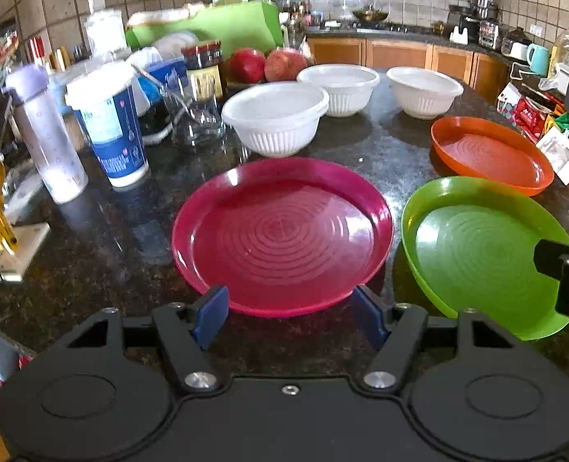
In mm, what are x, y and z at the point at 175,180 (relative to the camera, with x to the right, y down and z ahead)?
(-132, -60, 351)

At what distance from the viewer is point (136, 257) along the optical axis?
264 mm

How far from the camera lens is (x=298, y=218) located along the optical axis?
0.279m

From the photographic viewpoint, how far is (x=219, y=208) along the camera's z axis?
0.297 m

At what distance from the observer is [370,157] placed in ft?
1.162

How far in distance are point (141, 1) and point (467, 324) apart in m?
1.546

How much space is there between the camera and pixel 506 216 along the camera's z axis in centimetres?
25.7

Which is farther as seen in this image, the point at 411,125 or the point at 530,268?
the point at 411,125

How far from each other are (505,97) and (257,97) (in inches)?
101.56

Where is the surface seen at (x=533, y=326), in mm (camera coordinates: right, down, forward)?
(191, 77, 168)

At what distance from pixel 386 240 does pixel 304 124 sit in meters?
0.161

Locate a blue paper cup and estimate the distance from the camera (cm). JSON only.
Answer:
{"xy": [111, 130], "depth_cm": 30.4}

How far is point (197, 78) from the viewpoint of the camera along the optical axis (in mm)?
423

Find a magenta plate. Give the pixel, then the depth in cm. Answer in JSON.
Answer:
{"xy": [285, 236], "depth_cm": 26.5}

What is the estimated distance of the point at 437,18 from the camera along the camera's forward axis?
7.344ft

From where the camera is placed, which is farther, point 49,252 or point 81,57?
point 81,57

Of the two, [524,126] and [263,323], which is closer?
[263,323]

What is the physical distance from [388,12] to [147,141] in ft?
9.992

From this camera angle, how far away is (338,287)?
22.1cm
